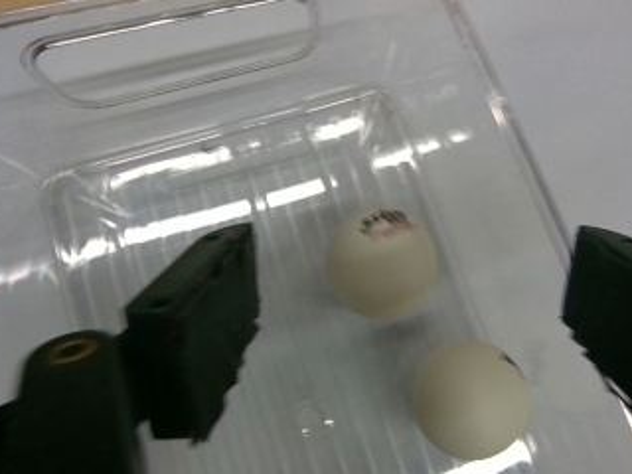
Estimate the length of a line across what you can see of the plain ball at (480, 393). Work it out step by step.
Actual size ≈ 3.9 cm
Edges: (419, 425), (521, 373)
Size in pixels = √((521 − 419)² + (425 − 373)²) = 114 px
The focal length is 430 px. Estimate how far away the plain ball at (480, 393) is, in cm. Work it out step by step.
Distance = focal length × actual size / size in pixels = 430 × 3.9 / 114 = 14.7 cm
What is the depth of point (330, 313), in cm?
17.3
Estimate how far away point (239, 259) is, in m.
0.087
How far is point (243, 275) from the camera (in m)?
0.089
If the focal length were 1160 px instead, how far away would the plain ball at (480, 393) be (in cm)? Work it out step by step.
Distance = focal length × actual size / size in pixels = 1160 × 3.9 / 114 = 39.7 cm
